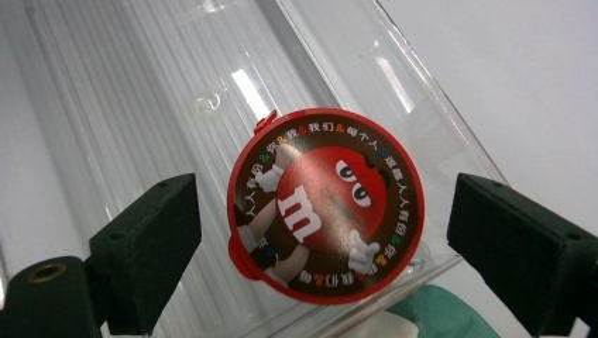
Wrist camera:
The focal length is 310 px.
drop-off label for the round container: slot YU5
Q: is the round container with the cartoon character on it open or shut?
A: the round container is shut.
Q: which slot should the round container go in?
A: it should go in slot YU5.
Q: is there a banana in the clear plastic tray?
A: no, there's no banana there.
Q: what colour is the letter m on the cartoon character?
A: the letter m is white.
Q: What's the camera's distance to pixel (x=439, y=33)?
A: around 0.217 m
